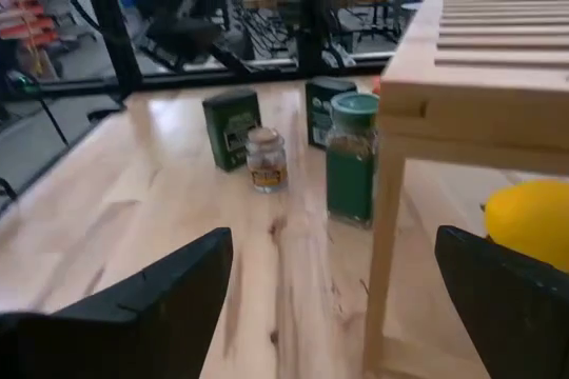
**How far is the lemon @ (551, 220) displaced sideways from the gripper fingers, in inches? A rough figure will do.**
Probably 5 inches to the right.

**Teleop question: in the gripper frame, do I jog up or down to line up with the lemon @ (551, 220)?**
It's down in the gripper's frame.

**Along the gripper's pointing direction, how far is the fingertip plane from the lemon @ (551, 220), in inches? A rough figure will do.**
Approx. 3 inches.

